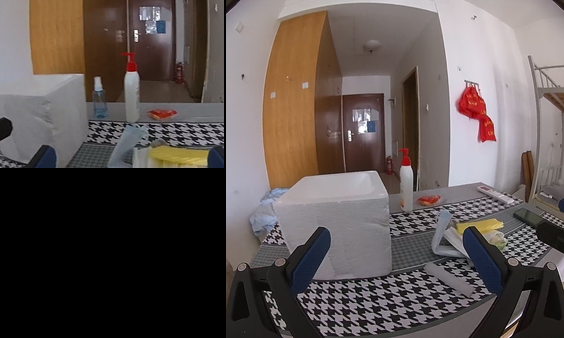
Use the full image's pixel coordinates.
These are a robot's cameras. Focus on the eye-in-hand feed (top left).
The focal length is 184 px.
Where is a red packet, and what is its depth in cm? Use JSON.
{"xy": [161, 114], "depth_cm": 53.9}
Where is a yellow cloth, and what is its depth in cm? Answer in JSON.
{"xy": [178, 155], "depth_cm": 31.2}
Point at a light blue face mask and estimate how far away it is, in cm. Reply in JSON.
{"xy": [127, 145], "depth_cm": 33.6}
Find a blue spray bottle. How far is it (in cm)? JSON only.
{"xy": [98, 100], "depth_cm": 55.8}
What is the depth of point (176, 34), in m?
3.747
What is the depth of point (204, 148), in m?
0.392
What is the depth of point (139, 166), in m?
0.316
